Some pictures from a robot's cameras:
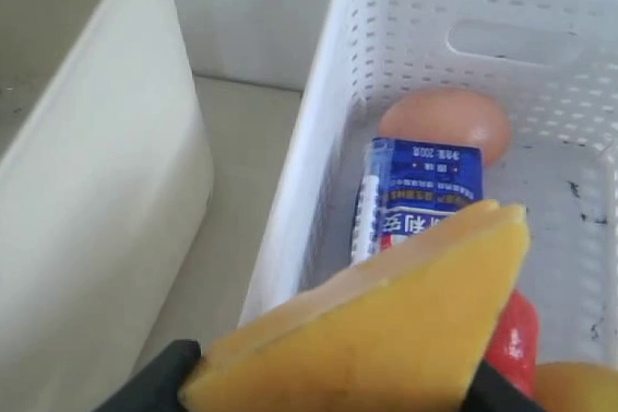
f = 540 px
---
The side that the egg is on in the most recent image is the right.
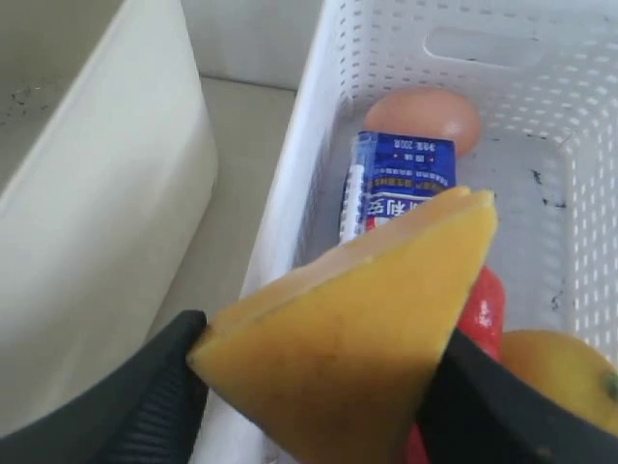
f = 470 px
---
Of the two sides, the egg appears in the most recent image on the right.
